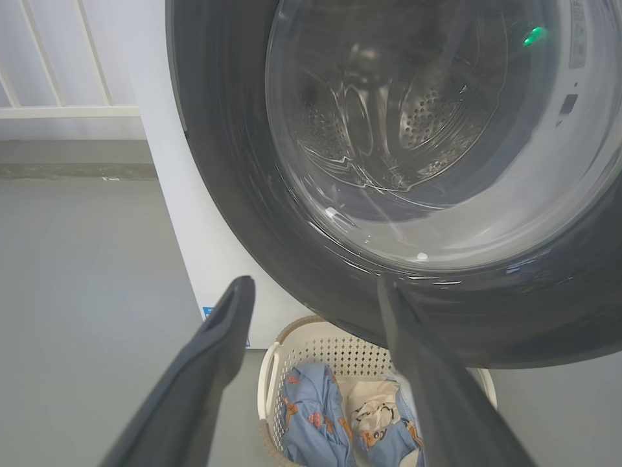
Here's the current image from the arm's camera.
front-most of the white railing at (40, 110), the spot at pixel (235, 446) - The spot at pixel (235, 446)
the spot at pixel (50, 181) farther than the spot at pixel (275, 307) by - 24 inches
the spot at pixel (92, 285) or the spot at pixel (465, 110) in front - The spot at pixel (465, 110)
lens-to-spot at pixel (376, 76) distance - 14 inches
